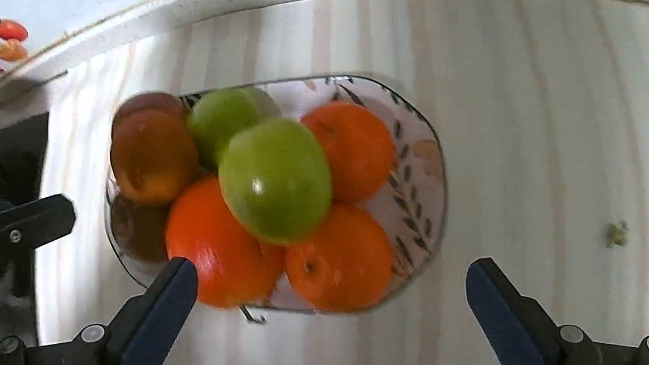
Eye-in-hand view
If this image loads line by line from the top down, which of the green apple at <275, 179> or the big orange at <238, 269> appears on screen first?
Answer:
the green apple
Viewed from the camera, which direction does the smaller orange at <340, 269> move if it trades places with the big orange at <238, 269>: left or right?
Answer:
left
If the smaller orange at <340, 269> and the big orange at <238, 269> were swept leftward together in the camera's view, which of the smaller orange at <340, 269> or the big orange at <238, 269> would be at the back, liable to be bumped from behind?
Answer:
the smaller orange
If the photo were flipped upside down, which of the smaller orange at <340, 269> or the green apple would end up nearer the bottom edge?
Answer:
the green apple
